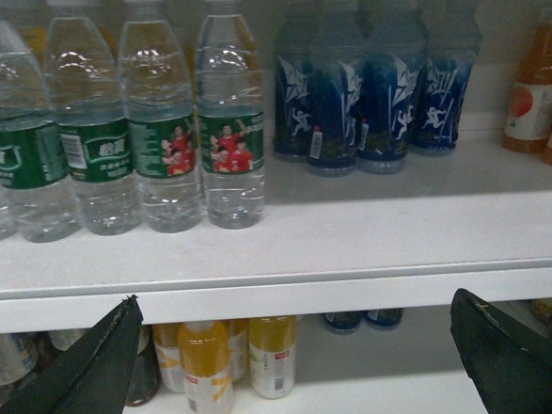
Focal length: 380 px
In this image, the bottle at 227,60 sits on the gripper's left.
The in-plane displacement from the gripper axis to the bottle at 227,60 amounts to 0.035m to the left and 0.034m up.
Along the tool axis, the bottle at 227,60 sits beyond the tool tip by 0.271m.
